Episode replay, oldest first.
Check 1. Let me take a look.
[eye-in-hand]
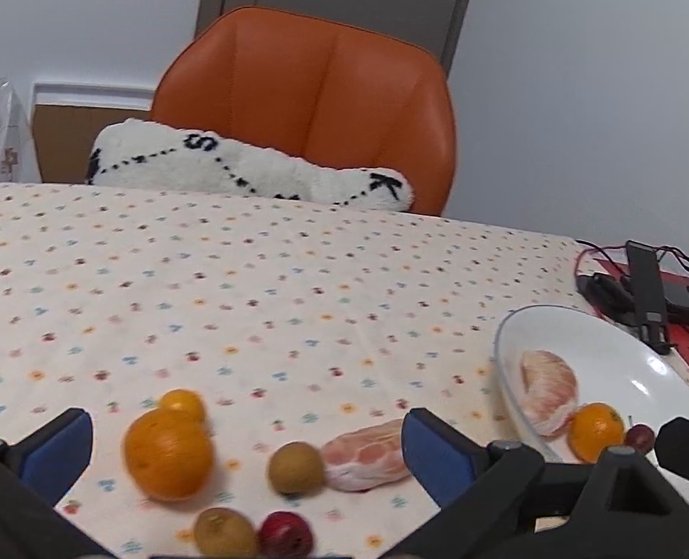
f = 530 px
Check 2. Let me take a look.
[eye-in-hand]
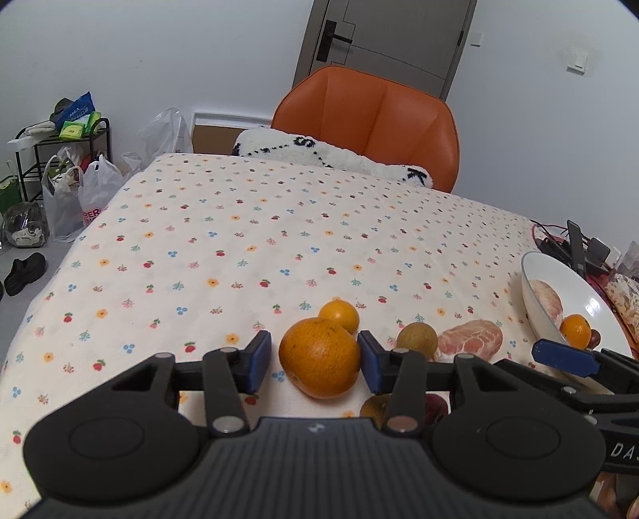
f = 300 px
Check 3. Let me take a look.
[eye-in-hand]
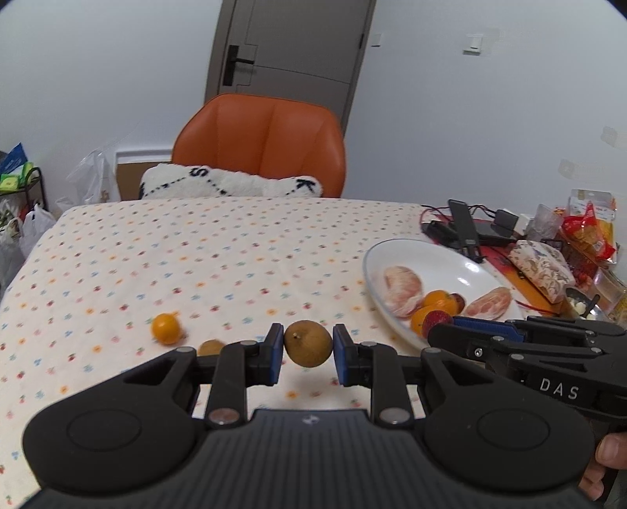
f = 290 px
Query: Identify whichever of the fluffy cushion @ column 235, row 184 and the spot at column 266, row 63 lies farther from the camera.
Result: spot at column 266, row 63
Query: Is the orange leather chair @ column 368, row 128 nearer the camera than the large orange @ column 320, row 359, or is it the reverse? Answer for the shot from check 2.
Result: large orange
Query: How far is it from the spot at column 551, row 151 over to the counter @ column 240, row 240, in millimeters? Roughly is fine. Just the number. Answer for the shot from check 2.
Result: 1226
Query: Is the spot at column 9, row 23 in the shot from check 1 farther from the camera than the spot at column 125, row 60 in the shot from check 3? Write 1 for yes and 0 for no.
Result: 1
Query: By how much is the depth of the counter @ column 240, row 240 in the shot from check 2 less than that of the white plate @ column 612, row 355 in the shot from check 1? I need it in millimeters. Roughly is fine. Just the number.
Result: 156
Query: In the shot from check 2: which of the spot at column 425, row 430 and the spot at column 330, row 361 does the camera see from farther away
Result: spot at column 330, row 361
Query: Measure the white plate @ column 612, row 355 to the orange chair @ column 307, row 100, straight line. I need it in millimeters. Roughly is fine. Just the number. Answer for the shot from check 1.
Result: 617
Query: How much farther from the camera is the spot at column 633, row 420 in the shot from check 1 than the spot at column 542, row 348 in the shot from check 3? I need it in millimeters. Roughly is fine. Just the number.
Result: 250
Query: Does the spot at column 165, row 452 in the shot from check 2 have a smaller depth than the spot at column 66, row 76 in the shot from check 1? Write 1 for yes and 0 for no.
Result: 1
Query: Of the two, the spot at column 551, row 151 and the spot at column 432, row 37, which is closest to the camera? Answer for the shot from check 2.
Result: spot at column 551, row 151
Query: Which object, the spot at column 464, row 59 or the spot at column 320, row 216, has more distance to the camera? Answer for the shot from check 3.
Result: spot at column 464, row 59
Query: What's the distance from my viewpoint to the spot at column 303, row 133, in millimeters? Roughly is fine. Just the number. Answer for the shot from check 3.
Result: 735
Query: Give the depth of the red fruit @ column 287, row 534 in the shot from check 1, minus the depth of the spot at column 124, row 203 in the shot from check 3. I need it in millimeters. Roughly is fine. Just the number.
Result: -183
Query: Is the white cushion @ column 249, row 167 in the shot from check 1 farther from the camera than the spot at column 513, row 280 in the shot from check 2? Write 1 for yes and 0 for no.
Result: 1
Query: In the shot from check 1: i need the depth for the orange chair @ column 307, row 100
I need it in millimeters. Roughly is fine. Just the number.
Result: 821
